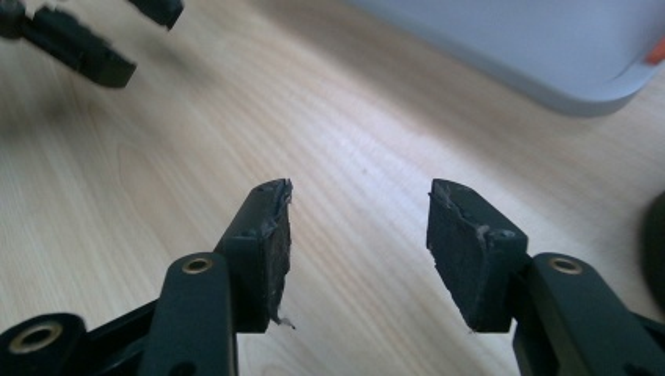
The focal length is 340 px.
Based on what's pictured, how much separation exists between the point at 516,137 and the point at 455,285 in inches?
4.03

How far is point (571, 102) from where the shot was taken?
0.493 ft

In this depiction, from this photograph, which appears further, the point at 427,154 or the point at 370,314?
the point at 427,154

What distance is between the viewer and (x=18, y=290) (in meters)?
0.20

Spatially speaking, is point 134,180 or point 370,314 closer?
point 370,314

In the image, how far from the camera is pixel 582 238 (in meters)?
0.14

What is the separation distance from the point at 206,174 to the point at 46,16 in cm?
10.0

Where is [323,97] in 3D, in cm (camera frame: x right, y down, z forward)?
(-0.5, -5.2, 19.6)

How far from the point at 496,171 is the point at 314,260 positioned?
3.67 inches

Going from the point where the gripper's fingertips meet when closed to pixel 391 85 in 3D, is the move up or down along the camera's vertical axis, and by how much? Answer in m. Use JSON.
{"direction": "up", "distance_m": 0.063}

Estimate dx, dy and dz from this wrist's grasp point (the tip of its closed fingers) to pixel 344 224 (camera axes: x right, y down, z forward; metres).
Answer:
(-0.003, 0.011, 0.052)

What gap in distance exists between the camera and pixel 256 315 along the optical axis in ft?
0.25

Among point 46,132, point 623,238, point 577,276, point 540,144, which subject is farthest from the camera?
point 46,132

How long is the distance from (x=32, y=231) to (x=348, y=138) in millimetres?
214

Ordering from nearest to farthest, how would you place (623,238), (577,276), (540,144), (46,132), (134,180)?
(577,276), (623,238), (540,144), (134,180), (46,132)

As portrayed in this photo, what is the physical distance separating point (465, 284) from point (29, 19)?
207 millimetres

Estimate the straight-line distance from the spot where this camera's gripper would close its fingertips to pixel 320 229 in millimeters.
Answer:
57

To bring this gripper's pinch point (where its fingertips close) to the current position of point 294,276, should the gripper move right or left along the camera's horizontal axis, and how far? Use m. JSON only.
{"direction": "left", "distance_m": 0.027}

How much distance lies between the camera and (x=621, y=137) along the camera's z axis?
146mm

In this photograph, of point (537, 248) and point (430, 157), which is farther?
point (430, 157)

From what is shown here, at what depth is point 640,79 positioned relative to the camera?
0.14 metres

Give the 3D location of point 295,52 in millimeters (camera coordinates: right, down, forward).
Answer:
(-23, -86, 216)

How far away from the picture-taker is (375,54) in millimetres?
199

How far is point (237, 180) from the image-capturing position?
19.0 cm

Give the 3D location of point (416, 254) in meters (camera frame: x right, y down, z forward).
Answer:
(0.037, 0.030, 0.150)

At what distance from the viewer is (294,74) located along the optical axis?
0.687ft

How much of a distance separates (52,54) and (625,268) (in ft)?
0.87
